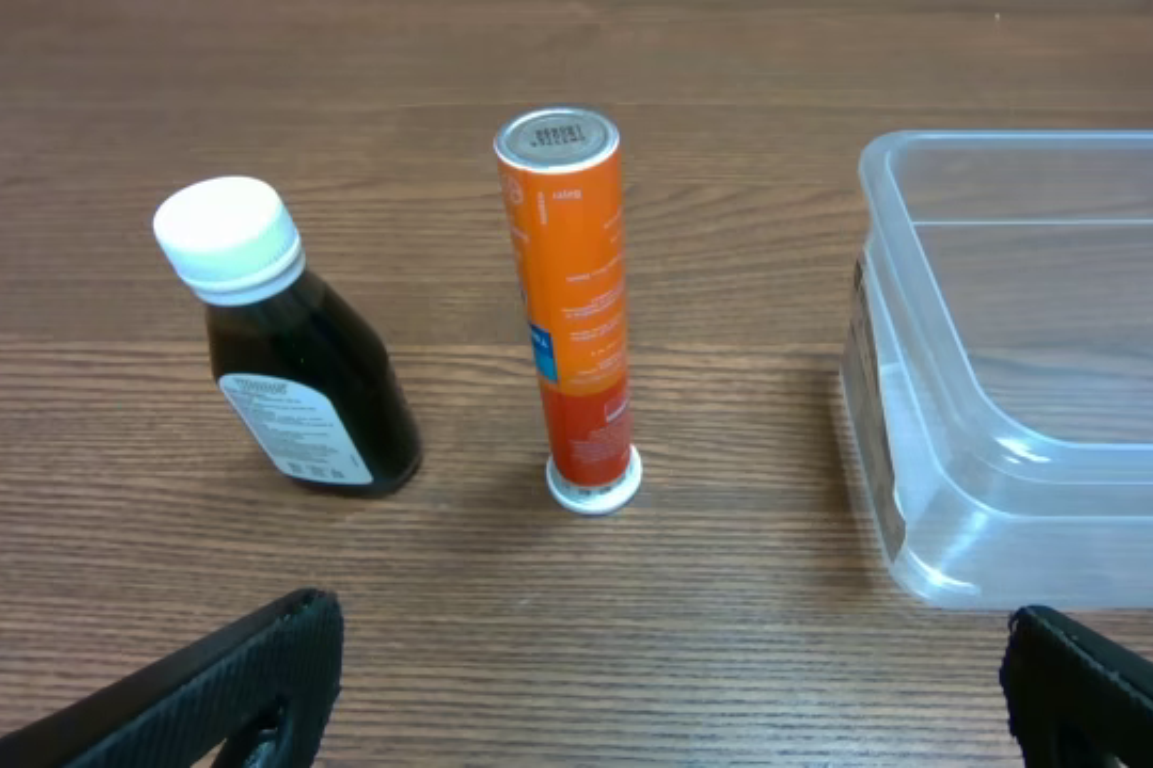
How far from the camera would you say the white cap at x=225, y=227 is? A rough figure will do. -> around 7 inches
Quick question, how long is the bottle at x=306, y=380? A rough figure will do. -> around 4 inches
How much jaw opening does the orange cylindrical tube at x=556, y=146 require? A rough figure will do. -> around 1 inch
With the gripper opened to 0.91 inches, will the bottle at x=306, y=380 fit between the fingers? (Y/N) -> N
